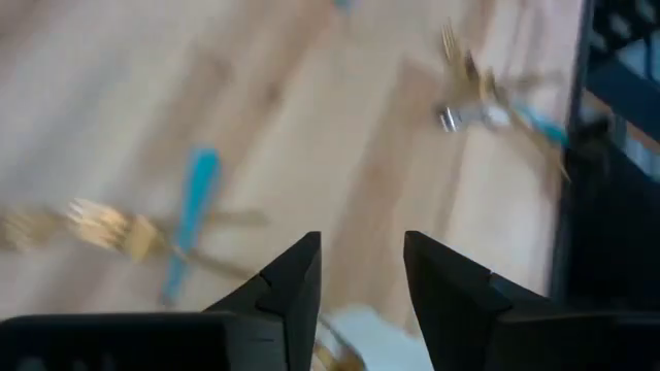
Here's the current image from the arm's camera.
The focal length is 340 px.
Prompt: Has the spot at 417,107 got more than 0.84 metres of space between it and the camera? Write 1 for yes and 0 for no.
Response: 0

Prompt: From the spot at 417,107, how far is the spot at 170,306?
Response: 0.281 metres

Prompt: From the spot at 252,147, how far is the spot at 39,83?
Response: 0.151 metres

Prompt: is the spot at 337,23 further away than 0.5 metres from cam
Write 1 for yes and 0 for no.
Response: 0

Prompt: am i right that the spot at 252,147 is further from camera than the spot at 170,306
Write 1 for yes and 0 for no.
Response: 1

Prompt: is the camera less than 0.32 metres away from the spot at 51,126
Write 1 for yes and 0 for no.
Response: 1

